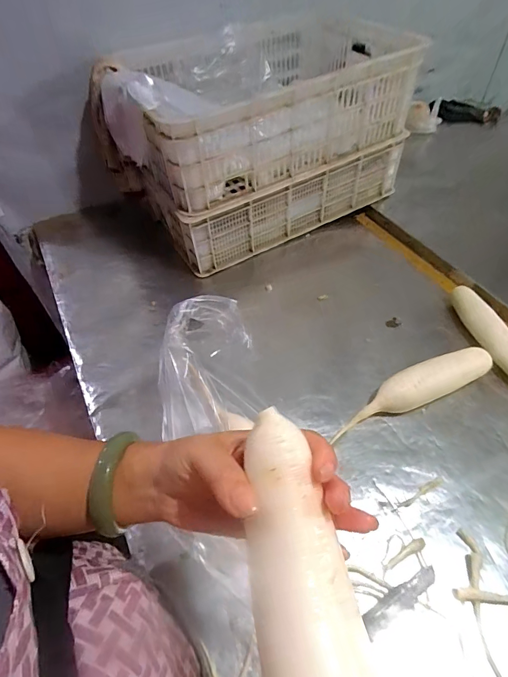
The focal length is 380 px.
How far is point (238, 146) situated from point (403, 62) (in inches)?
15.37

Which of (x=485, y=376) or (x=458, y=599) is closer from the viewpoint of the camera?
(x=458, y=599)

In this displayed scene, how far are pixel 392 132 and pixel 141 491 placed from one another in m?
0.935

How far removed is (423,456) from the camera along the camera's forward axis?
609 millimetres

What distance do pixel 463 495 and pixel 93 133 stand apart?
3.185ft

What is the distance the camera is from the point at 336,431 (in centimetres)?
63.7

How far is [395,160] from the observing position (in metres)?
0.955

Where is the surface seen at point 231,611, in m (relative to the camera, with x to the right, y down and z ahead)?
(-0.028, 0.337, 0.475)

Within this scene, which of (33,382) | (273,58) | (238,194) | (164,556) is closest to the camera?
(164,556)

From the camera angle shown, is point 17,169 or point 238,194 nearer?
point 238,194

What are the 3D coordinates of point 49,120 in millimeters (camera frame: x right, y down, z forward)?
(-453, -482, 852)

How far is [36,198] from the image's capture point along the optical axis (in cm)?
95.7

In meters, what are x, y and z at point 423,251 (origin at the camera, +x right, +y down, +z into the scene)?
(0.403, -0.208, 0.915)

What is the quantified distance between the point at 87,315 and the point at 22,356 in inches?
26.41

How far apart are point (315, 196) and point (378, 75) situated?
253 millimetres

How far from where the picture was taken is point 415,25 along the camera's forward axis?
4.142 ft

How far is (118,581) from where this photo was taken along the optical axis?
1.037ft

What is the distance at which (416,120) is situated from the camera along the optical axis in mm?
1264

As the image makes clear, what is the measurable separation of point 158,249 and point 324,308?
1.648ft

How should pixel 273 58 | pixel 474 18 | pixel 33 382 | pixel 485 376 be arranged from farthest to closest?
pixel 474 18
pixel 33 382
pixel 273 58
pixel 485 376

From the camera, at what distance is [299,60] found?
1.058 m

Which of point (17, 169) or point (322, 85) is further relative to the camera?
point (17, 169)

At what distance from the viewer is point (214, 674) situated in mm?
436
